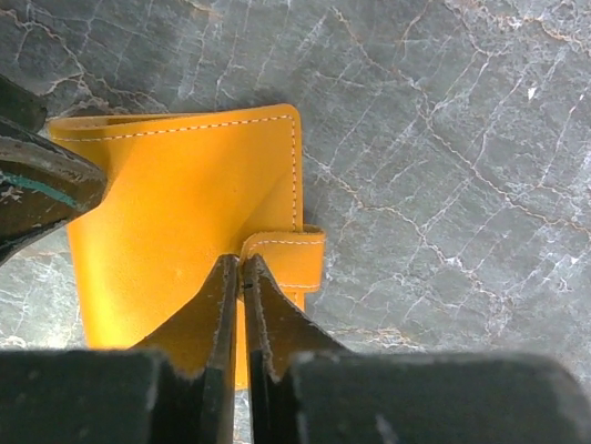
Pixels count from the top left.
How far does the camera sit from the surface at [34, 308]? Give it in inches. 6 in
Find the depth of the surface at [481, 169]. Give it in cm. 18 cm
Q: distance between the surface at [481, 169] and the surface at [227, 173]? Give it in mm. 97 mm
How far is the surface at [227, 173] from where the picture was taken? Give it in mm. 144 mm
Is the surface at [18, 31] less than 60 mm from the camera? No
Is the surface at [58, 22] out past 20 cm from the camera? No
